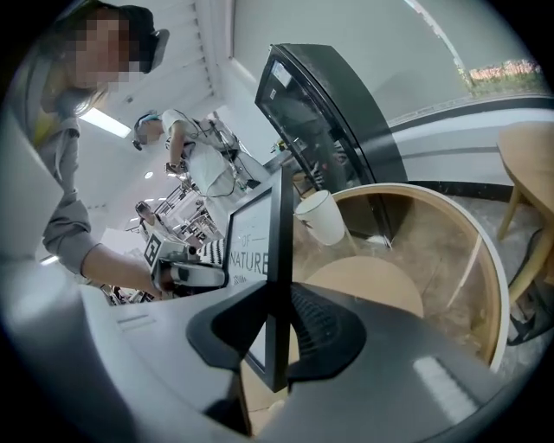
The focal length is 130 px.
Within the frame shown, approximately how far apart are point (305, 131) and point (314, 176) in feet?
0.825

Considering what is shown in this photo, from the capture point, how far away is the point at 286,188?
11.9cm

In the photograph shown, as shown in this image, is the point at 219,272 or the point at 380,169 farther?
the point at 380,169

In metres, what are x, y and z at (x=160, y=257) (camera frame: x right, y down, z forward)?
(-0.202, 0.068, 0.173)

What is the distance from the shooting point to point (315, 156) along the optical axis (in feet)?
1.940

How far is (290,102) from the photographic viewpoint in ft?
1.461

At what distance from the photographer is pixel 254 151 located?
123.83 inches

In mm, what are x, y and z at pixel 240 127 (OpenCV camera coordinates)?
(-904, -2099, 2625)

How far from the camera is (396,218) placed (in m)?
0.516

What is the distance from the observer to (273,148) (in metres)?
1.785

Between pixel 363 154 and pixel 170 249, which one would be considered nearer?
pixel 170 249

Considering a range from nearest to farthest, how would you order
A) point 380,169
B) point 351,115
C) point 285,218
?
point 285,218 → point 351,115 → point 380,169

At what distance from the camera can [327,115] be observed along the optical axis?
14.88 inches

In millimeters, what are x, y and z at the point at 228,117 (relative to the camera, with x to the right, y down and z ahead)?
(-1273, -2515, 2671)

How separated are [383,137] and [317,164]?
375mm

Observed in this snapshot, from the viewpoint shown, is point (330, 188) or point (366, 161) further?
point (330, 188)

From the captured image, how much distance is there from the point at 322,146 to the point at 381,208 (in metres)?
0.387

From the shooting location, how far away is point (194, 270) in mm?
167

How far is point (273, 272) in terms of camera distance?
10.3 cm

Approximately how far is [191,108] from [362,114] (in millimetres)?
3310

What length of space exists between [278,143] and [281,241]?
6.244ft

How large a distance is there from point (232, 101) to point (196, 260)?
2.982 m

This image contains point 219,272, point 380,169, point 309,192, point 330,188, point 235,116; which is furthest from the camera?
point 235,116
